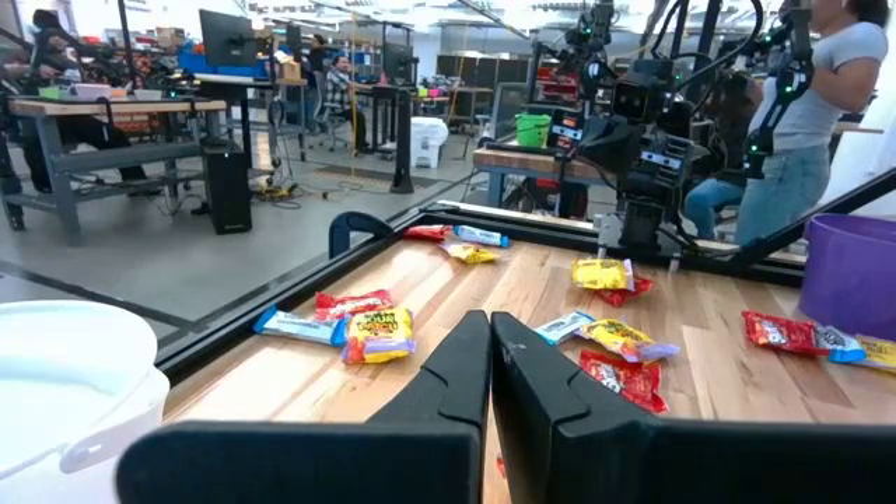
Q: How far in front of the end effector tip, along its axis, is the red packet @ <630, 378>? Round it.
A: about 10in
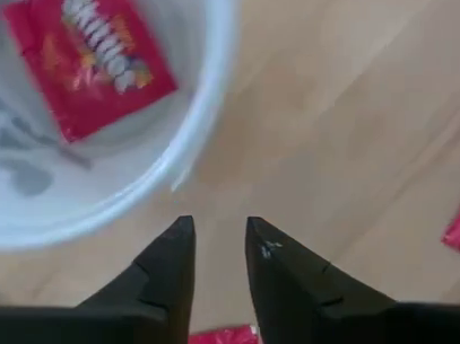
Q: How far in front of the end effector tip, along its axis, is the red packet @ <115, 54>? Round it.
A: about 4in
